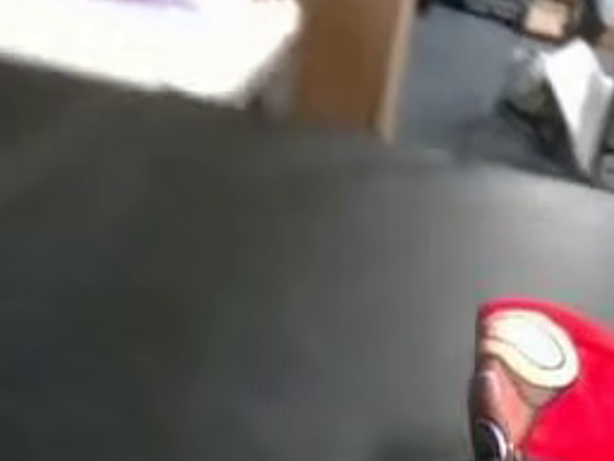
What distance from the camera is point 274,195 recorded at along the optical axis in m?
0.48

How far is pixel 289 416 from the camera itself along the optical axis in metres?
0.30

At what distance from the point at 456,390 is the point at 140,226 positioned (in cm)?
18.2

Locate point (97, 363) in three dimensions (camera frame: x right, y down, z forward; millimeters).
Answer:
(-75, 50, 312)

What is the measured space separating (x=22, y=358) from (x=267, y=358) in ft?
0.29

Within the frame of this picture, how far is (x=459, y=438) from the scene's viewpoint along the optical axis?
0.30 metres

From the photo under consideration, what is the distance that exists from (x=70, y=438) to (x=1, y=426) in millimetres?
22

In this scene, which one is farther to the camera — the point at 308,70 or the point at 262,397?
the point at 308,70

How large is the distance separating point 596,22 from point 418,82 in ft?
2.97

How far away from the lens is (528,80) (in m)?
3.64

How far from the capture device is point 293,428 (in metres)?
0.29

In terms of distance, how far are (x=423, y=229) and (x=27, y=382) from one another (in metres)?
0.24

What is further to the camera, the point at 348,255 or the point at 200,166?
the point at 200,166

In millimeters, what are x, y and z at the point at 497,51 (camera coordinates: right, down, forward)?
(1218, -1141, 4975)

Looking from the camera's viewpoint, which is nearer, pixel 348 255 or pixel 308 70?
pixel 348 255

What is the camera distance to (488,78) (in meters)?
4.28

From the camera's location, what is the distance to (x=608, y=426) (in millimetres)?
276

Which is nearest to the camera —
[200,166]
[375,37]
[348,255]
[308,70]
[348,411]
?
[348,411]

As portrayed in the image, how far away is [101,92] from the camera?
1.909 feet

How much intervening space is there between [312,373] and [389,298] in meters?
0.08

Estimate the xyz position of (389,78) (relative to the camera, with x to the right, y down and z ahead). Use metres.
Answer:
(0.107, -0.190, 1.005)

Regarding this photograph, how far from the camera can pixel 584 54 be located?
3.24 meters

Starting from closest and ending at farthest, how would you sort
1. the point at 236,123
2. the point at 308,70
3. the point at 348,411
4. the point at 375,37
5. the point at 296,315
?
the point at 348,411 < the point at 296,315 < the point at 236,123 < the point at 375,37 < the point at 308,70
